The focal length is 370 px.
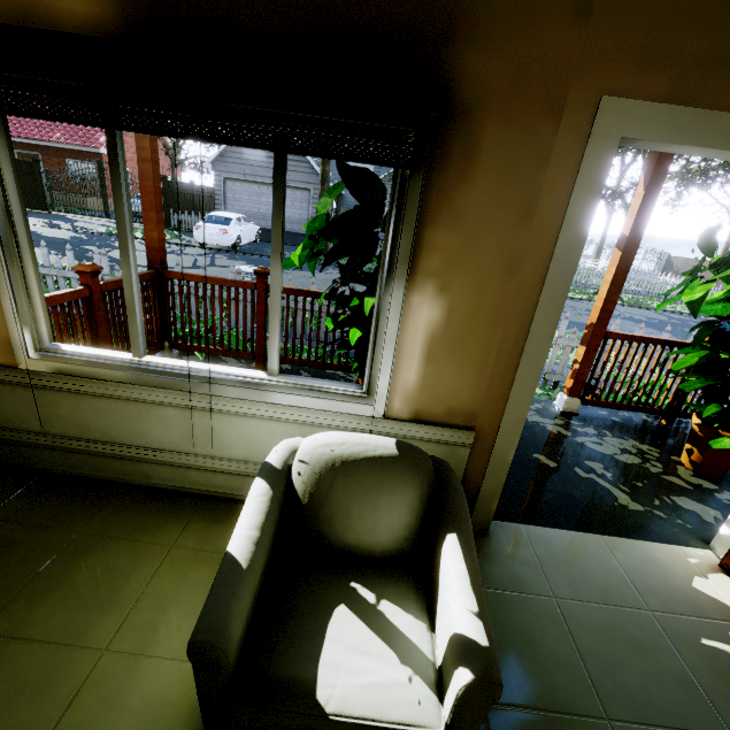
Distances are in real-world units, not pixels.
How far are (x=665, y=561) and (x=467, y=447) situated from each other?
57.6 inches

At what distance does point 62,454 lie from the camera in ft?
7.23

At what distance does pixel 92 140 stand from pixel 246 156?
11747mm

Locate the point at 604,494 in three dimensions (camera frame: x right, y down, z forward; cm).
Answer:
(179, 97, 275)

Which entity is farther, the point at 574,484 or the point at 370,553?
the point at 574,484

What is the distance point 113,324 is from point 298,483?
267 cm

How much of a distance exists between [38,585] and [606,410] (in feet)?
16.1

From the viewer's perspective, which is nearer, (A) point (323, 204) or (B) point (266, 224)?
(A) point (323, 204)

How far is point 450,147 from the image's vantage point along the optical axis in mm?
1514

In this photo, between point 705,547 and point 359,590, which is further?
point 705,547

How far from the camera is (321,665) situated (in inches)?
42.3

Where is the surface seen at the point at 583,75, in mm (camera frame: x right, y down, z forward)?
(832, -1104, 1401)

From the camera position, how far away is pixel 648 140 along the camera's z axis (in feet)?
4.81

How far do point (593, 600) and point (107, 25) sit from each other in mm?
3394

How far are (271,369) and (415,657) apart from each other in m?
1.38

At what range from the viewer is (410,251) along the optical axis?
160cm

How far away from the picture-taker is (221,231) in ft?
51.3

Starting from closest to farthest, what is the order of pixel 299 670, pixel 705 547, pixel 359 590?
1. pixel 299 670
2. pixel 359 590
3. pixel 705 547

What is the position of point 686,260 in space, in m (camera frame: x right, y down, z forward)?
(32.05, -10.44, 36.58)

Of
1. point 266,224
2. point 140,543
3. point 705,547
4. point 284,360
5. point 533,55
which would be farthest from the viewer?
point 266,224

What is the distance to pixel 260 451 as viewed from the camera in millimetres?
2118

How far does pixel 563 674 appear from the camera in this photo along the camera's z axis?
1.58 metres

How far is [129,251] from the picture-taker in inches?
70.3
